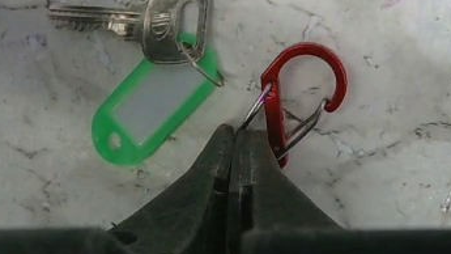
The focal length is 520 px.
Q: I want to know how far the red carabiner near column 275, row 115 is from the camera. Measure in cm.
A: 15.2 centimetres.
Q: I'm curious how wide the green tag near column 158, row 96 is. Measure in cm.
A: It measures about 2.2 centimetres.
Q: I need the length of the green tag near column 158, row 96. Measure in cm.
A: Around 4.1 centimetres long.
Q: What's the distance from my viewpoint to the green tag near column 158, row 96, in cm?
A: About 15.9 centimetres from the camera.
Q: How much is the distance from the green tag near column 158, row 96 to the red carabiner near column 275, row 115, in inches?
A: About 1.5 inches apart.
